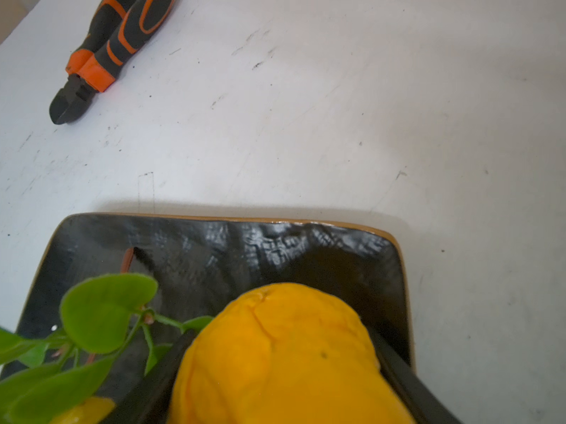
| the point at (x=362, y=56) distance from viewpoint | 16.0 centimeters. |
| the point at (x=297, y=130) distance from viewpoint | 15.3 centimeters. |
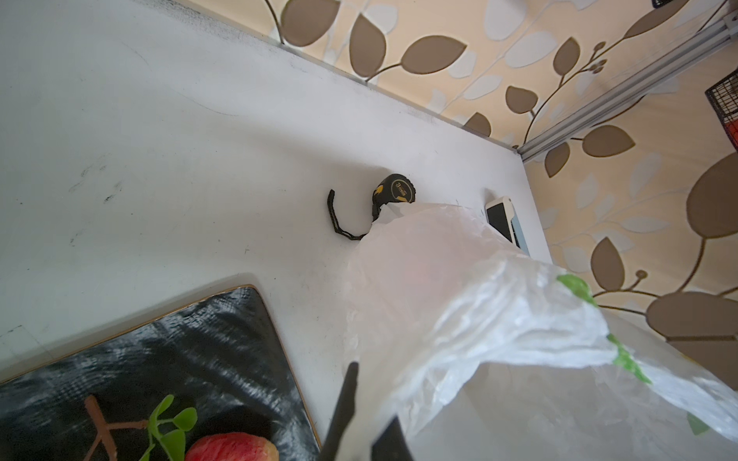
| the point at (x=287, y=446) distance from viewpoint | 23.8 centimeters. |
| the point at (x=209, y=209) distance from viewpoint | 28.4 centimeters. |
